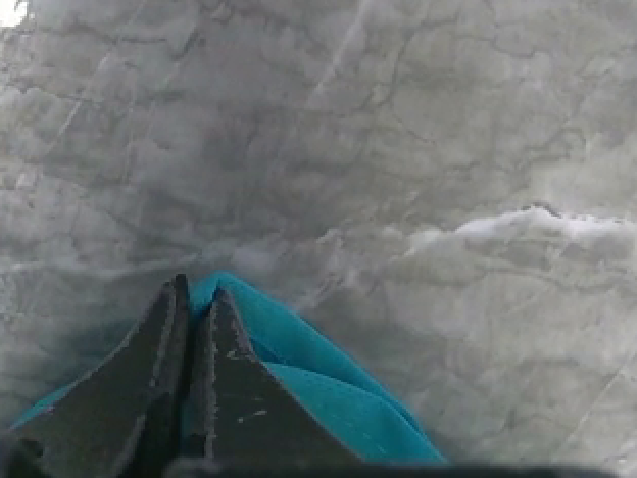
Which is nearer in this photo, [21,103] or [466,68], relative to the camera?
[21,103]

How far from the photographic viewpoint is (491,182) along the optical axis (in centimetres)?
16.7

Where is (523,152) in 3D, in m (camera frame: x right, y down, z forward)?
(0.041, -0.018, 0.167)

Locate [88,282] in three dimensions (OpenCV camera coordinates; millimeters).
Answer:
(-44, 8, 151)

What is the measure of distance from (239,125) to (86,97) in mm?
29

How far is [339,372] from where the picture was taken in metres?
0.16

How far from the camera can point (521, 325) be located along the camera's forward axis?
179 millimetres

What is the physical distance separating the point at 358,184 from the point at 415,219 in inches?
0.57

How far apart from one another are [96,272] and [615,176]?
0.358ft

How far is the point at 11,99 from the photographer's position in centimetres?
13.8

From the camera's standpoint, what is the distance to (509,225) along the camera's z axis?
0.17 metres

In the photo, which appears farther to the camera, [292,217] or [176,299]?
[292,217]

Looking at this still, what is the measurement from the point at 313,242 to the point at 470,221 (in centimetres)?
3.3

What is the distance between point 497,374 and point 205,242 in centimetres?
7.2

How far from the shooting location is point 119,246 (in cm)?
15.1

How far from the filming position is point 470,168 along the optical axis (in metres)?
0.17

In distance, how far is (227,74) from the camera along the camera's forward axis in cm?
14.8

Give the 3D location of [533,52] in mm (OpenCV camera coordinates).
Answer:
(42, -37, 162)

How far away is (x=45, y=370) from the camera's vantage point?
154mm

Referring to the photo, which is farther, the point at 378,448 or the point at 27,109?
the point at 378,448
